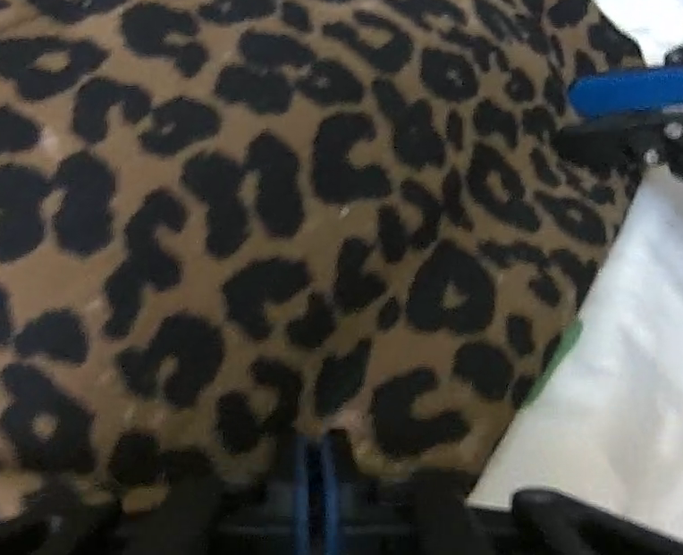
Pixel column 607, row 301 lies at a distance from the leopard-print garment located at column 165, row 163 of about 15.0 cm.
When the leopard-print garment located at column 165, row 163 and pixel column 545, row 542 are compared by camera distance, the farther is the leopard-print garment located at column 165, row 163.
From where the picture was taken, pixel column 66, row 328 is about 13.1 cm away.
